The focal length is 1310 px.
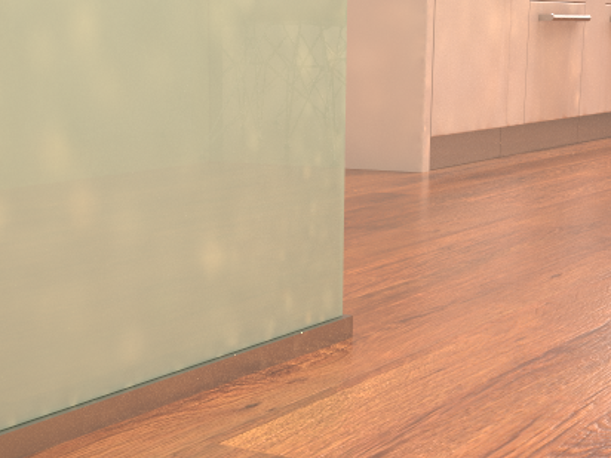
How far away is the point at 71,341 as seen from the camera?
46.3 inches

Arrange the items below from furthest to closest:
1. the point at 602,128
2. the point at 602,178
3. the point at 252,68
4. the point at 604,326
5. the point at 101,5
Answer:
the point at 602,128 > the point at 602,178 > the point at 604,326 > the point at 252,68 > the point at 101,5

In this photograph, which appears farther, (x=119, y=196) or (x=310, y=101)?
(x=310, y=101)

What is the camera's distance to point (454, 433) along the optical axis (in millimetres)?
1202

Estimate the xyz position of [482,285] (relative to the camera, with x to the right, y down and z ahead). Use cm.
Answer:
(26, 8, 195)

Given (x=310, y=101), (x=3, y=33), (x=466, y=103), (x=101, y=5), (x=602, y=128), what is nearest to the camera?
(x=3, y=33)

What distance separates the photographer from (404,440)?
1.18 metres

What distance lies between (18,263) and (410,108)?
8.55 feet

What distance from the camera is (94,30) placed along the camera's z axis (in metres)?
1.18

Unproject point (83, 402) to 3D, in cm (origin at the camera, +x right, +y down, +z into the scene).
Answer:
(-21, 16, 120)

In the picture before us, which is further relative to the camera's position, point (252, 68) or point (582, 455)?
point (252, 68)

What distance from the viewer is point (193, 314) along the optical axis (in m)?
1.34

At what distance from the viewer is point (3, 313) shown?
1.10m

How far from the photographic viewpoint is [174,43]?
1279 millimetres

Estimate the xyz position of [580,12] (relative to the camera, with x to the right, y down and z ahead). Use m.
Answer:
(0.90, -0.70, 4.51)

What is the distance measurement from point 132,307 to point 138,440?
14 centimetres

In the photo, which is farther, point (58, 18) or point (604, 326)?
point (604, 326)

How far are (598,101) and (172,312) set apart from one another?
366 centimetres

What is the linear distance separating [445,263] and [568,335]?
549 millimetres

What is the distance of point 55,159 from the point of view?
115 cm

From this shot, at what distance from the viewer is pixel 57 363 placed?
116 cm

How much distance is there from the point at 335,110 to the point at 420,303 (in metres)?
0.38

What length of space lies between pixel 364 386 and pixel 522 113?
2927mm
